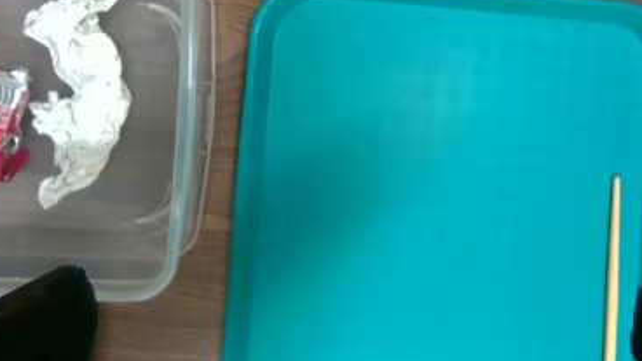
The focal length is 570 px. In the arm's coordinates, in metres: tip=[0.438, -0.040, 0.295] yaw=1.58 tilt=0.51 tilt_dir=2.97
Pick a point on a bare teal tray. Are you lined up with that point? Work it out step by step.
Bare teal tray: pixel (456, 105)
Spot straight below the gripper: (320, 165)
Offset right in the picture ≈ 0.094 m
Offset up in the picture ≈ 0.043 m
Picture right, in the arm's axes = (cos(yaw), sin(yaw)) = (cos(1.58), sin(1.58)) = (-0.009, 1.000)
Picture up, in the arm's axes = (-sin(yaw), cos(yaw)) = (-1.000, -0.009)
Move = offset right × picture right + offset up × picture up = 0.094 × (-0.009, 1.000) + 0.043 × (-1.000, -0.009) = (-0.044, 0.094) m
Target = tip + move = (0.438, -0.040) + (-0.044, 0.094) = (0.394, 0.054) m
Distance to move = √((-0.044)² + 0.094²) = 0.104 m
Lined up (within 0.02 m)? 0.104 ≥ 0.02, so no
